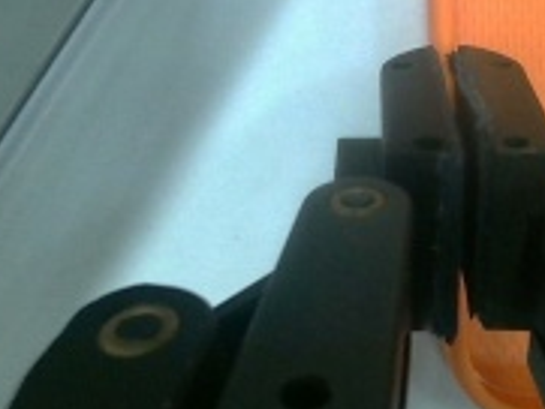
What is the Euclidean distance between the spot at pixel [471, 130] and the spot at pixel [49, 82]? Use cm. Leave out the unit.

7.0

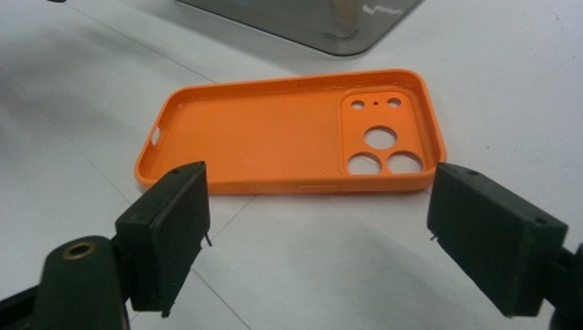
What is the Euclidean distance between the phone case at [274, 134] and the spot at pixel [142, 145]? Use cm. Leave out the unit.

8.3

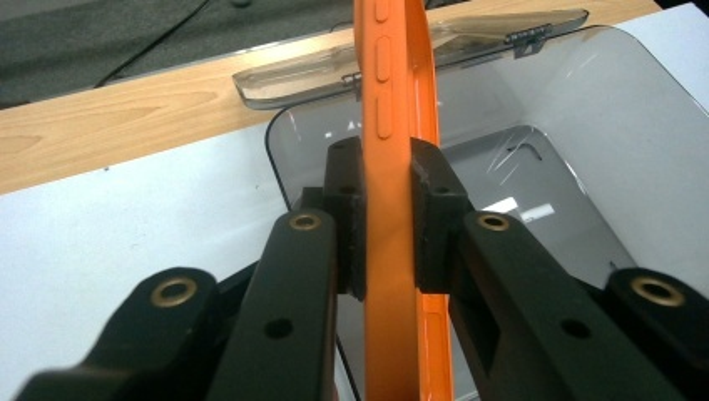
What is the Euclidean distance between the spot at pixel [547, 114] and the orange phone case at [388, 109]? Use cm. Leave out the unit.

27.0

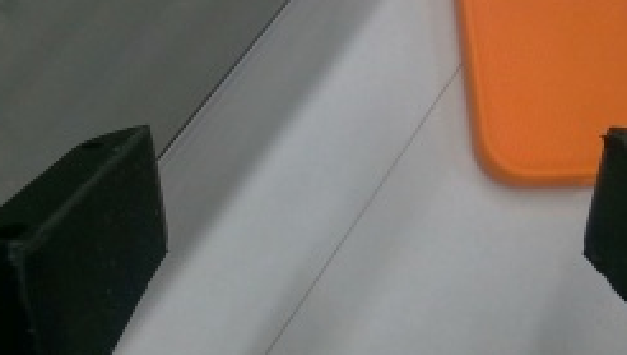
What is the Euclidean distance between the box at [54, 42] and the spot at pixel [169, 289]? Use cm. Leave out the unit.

9.6

